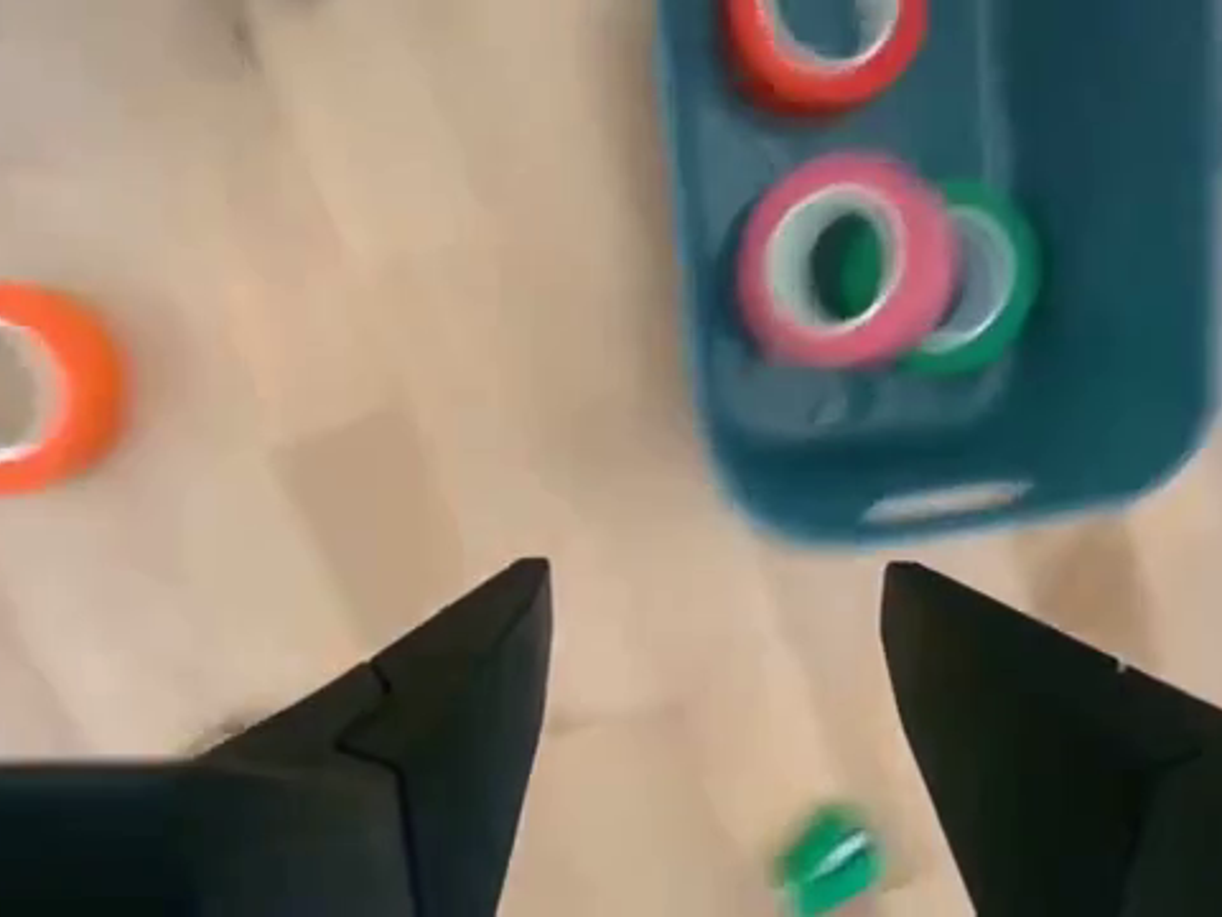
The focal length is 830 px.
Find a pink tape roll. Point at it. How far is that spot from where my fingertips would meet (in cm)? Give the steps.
Where the fingertips would meet: pixel (727, 598), depth ≈ 10.9 cm
Pink tape roll: pixel (864, 187), depth ≈ 23.8 cm
Ahead = object depth − fingertip depth = 23.8 − 10.9 = 12.9 cm
Right of the fingertips ≈ 5.2 cm
Down from the fingertips ≈ -9.6 cm
Straight-line distance = √(ahead² + right² + down²) = √(12.9² + 5.2² + (-9.6)²) = 16.9 cm
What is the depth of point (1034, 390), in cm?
28.4
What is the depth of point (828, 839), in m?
0.308
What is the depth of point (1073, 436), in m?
0.261
